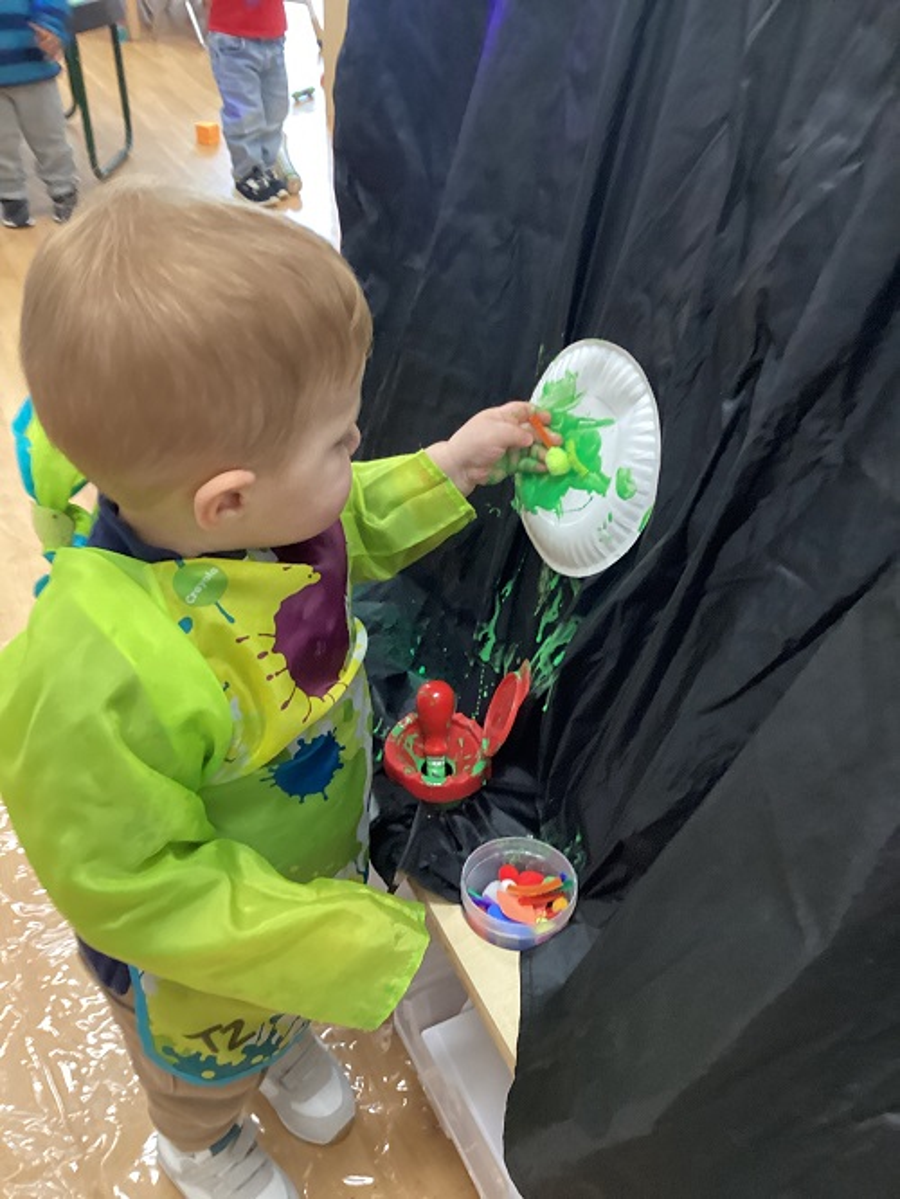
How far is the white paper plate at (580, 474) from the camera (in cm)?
75.7
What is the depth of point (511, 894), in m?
0.831
